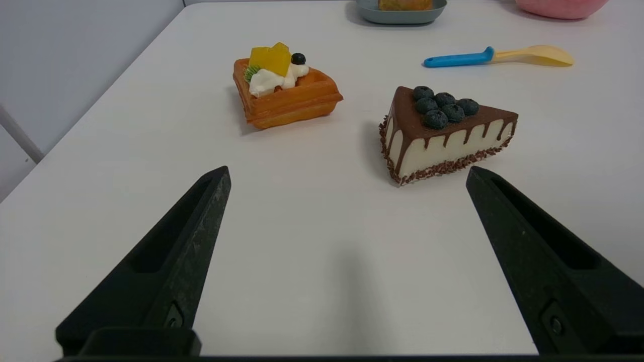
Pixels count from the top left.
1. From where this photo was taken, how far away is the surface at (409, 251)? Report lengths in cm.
Approximately 20.1 centimetres.
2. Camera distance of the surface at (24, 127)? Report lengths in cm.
Approximately 26.2 centimetres.
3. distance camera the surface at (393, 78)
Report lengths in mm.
Approximately 356 millimetres.
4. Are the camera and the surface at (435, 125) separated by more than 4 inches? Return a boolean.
True
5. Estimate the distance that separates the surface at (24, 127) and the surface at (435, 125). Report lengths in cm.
Approximately 32.2 centimetres.
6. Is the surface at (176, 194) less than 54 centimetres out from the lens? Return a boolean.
True
